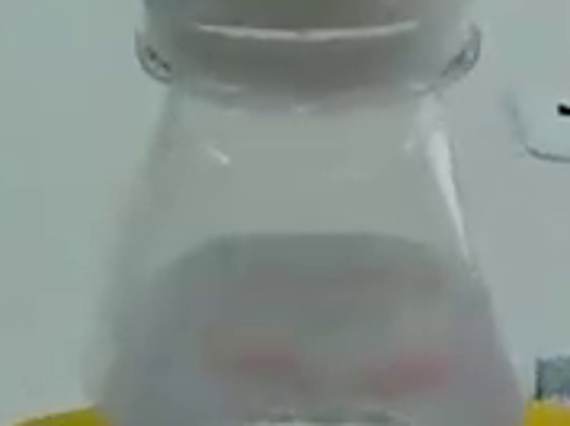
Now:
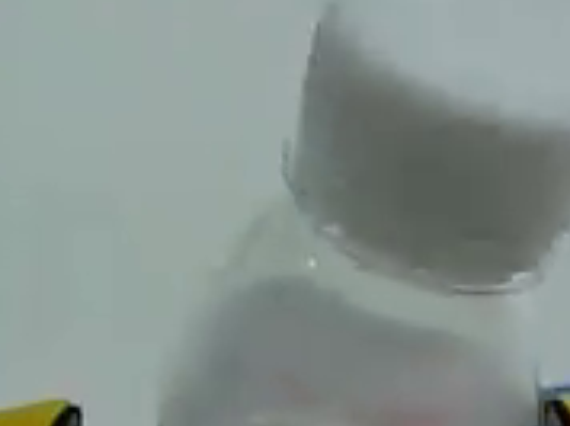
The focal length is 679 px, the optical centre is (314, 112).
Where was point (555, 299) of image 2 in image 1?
out of view
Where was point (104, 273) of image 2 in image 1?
[103, 264]
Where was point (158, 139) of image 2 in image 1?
[148, 110]
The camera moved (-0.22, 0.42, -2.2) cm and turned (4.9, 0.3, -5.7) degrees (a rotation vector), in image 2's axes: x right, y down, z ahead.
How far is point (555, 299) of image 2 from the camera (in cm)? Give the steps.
In image 1: out of view, so can't triangulate
Depth ≈ 28.1 cm
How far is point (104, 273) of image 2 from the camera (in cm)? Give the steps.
In image 1: (103, 264)
Lens distortion: too large to triangulate
Depth ≈ 25.1 cm
